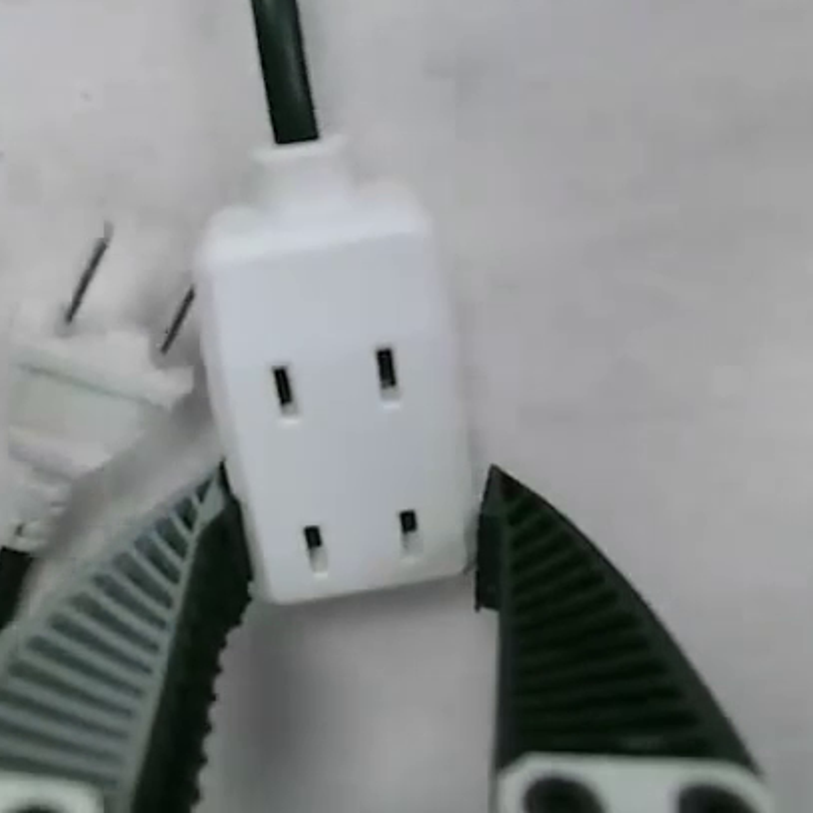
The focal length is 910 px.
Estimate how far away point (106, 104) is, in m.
0.121
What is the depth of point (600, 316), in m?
0.124
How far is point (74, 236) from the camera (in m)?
0.126
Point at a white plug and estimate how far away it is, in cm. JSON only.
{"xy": [324, 314], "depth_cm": 10.7}
